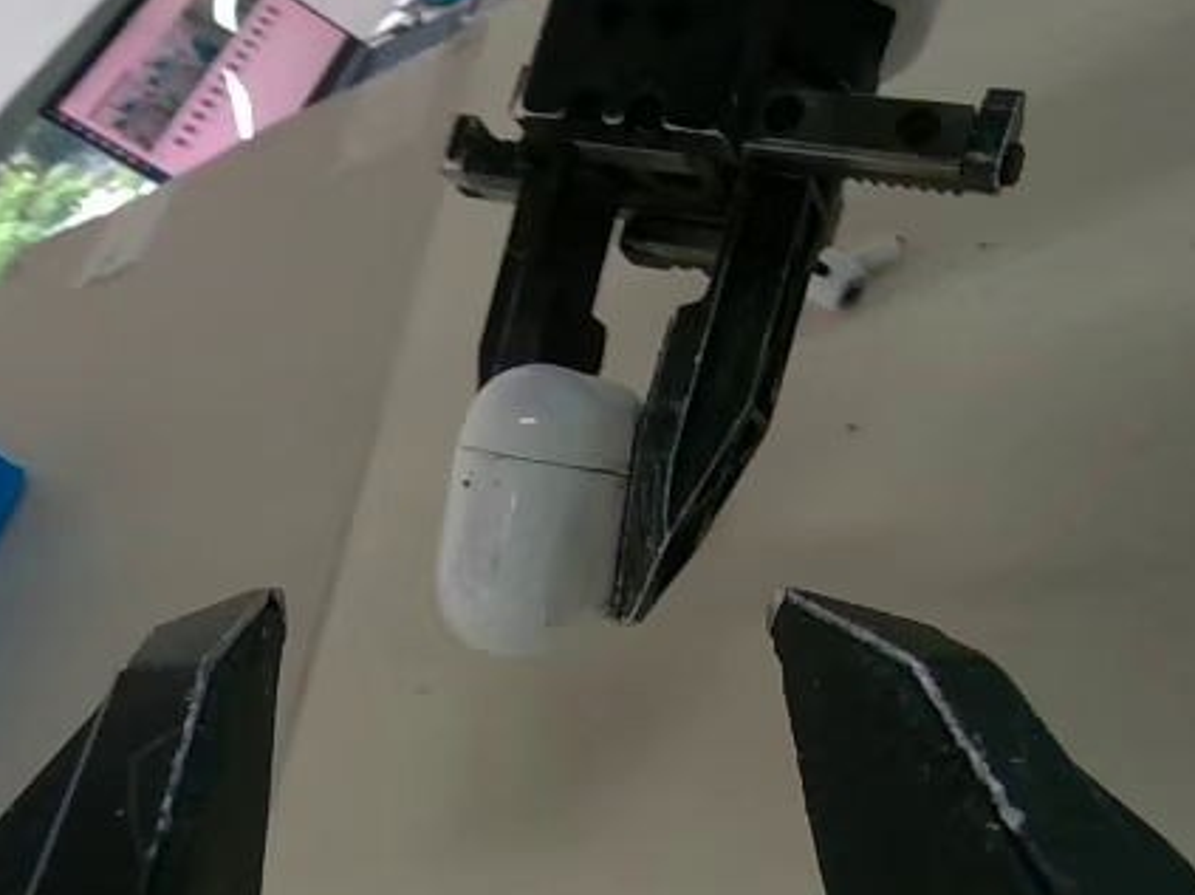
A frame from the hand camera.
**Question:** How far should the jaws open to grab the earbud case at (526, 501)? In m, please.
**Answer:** Just about 0.030 metres.

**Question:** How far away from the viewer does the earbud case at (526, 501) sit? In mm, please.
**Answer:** I'd estimate 187 millimetres.

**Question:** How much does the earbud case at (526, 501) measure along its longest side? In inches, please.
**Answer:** Maybe 2.0 inches.

